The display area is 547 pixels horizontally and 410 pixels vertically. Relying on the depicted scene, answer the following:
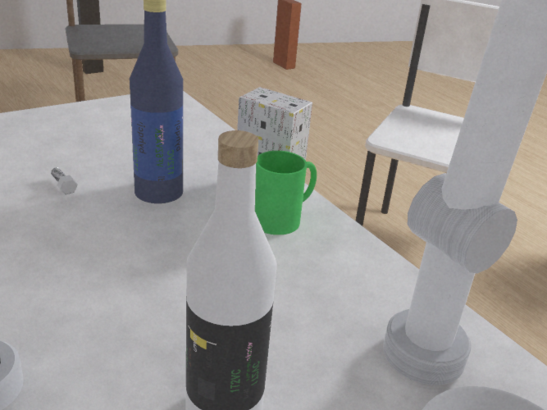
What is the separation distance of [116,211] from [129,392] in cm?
34.9

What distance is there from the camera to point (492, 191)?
55.8 centimetres

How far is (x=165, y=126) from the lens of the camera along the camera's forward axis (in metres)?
0.873

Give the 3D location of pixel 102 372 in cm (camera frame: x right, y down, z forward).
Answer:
(-17.9, 17.6, 64.1)

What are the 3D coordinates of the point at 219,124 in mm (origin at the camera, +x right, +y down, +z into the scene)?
(-108, -161, 1208)

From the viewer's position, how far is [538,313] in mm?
1976

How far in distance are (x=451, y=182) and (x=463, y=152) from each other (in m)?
0.033

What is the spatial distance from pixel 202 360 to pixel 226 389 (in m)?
0.036

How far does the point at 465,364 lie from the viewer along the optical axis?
0.665m

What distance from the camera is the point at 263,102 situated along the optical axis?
0.901 meters

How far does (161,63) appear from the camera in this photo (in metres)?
0.837

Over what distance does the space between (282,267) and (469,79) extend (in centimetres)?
150.2

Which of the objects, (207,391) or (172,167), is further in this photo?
(172,167)

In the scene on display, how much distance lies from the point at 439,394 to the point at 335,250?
288 mm

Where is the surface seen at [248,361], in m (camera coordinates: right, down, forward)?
(-0.021, 0.136, 0.528)

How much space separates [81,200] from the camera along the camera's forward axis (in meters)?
0.926

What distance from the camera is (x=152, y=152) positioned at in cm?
89.0

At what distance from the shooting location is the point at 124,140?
1.112m

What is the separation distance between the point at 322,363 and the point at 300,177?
27.8 cm
